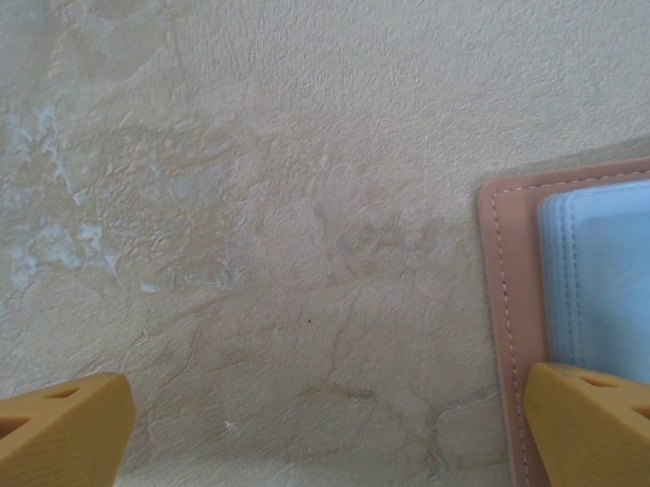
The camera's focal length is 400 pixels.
Prompt: How far is point [143, 214] from where the picture was taken (cm)?
Response: 10.1

Prompt: Camera-to-holder @ [513, 304] range (cm)?
Response: 9.6

Prompt: What's the as-the-crow-flies distance from point [92, 112] to the holder @ [513, 304] (cm)?
Response: 11.7

Prompt: Give me the depth of point [98, 405]. I need it in cm.
Response: 8.3

Prompt: Depth of point [469, 418] from the viewer (cm)?
Response: 9.8

Prompt: Depth of point [92, 112] from the viewer (cm)?
Response: 10.1

